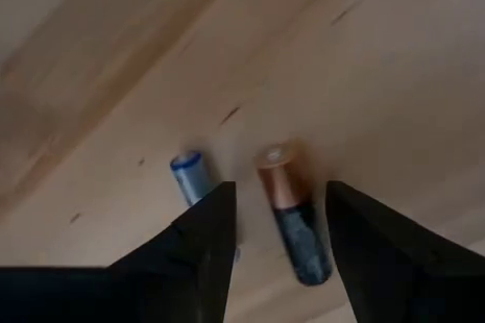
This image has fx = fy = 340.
[request] how far to strafe and how far to raise or lower to aim at the copper-topped battery at (288, 188)
[reply] Right: 0.3 centimetres, up: 0.5 centimetres
[request] Work out how far the copper-topped battery at (288, 188) is from the camera's viewpoint.
A. 6.2 centimetres
B. 10.5 centimetres
[reply] B. 10.5 centimetres
